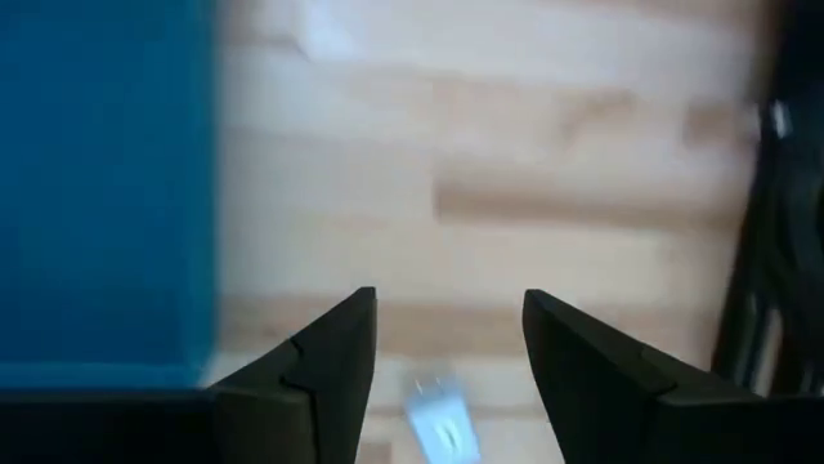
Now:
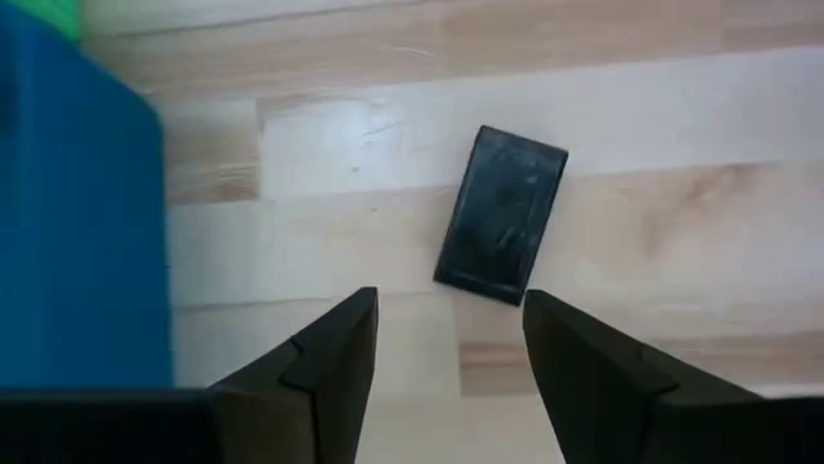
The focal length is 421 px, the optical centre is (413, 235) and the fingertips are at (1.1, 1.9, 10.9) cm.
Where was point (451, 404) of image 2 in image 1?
[429, 233]
